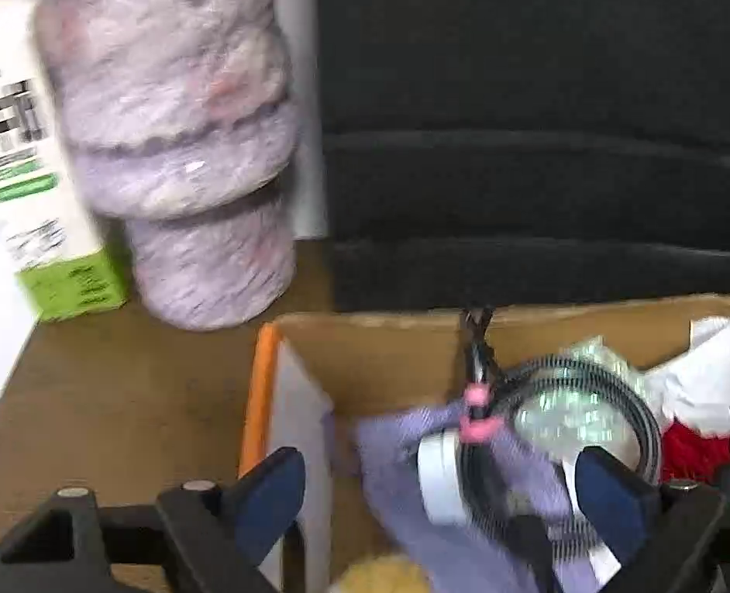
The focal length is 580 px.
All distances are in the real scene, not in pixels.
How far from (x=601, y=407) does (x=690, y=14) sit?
0.18 m

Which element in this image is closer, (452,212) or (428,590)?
(428,590)

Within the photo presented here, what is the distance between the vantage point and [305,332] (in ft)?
0.86

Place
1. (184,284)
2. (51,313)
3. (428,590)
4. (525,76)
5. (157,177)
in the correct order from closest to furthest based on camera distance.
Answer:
(428,590) → (525,76) → (157,177) → (184,284) → (51,313)

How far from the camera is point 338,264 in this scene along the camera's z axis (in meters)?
0.32

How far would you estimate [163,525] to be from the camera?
0.09 metres

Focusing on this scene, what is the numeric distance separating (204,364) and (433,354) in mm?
148

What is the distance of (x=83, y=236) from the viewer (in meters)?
0.34

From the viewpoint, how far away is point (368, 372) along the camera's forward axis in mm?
277

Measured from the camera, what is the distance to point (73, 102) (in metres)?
0.25

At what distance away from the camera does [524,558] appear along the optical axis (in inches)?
8.40

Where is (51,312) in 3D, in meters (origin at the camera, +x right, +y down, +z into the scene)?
(-0.225, 0.009, 0.371)

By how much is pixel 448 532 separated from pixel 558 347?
0.10 meters

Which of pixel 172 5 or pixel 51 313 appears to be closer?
pixel 172 5

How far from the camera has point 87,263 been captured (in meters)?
0.35

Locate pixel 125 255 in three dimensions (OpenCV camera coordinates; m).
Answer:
(-0.170, -0.029, 0.383)

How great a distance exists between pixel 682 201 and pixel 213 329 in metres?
0.29

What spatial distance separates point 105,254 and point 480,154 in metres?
0.24

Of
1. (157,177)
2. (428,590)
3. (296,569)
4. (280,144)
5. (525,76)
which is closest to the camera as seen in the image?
(428,590)

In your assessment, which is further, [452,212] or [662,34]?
[452,212]

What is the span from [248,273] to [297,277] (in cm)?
4.7

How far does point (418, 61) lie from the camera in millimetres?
245

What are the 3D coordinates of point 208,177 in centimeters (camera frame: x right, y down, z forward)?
(-7.9, -5.9, 27.8)
